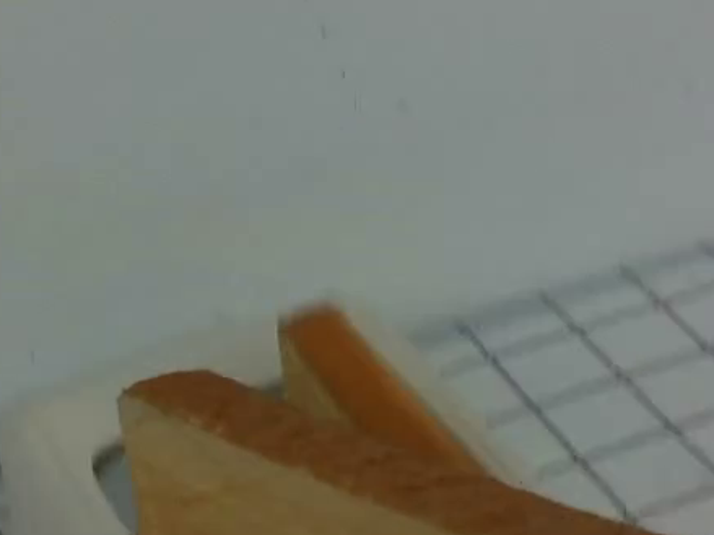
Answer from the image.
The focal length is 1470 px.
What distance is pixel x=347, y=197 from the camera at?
65.5 centimeters
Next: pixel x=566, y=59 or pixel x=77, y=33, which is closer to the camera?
pixel x=77, y=33
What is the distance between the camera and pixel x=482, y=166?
67.9 centimeters
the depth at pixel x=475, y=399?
67.6 centimeters
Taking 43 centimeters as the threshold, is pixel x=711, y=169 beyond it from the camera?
yep
